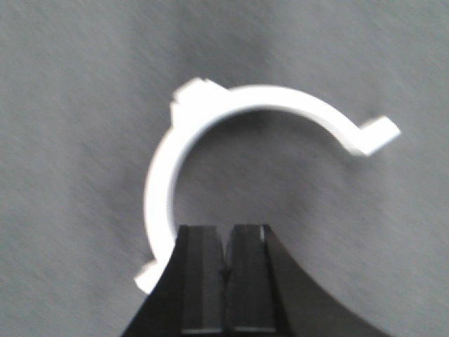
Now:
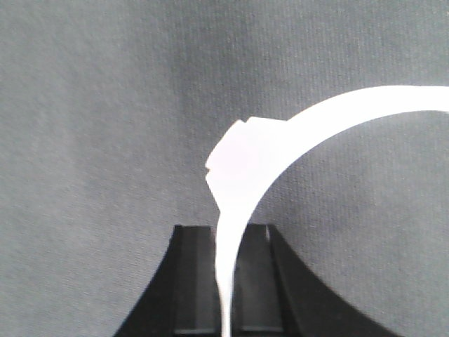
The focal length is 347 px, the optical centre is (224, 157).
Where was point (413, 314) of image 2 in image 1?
[369, 307]
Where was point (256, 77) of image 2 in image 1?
[221, 44]
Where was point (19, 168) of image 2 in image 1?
out of view
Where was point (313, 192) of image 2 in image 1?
[272, 169]
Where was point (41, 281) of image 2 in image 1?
out of view
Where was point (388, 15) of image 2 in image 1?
out of view
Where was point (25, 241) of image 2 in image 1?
out of view
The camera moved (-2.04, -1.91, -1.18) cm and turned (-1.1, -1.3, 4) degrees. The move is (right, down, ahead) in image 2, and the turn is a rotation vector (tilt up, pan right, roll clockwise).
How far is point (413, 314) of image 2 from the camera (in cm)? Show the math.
Same point in image 1: (369, 307)
Lens distortion: small
With the camera's turn undone = (369, 307) rotated by (1.1, 1.3, -4) degrees = (387, 290)
Shift in x = 387 - 413 = -26 px
Pixels from centre = 387 - 224 = 163 px
Depth = (focal length × move right - pixels from centre × move ahead) / shift = (347 × (-2.04) - 163 × (-1.18)) / (-26) = (-707.88 - (-192.34)) / (-26) = -515.54 / (-26) = 19.8 cm
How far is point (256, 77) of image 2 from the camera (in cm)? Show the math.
Same point in image 1: (221, 44)
Lens distortion: small
With the camera's turn undone = (221, 44) rotated by (1.1, 1.3, -4) degrees = (221, 37)
Shift in y = 37 - 77 = -40 px
Pixels from centre = 37 - 157 = -120 px
Depth = (focal length × move down - pixels from centre × move ahead) / shift = (347 × (-1.91) - (-120) × (-1.18)) / (-40) = (-662.77 - 141.6) / (-40) = -804.37 / (-40) = 20.1 cm
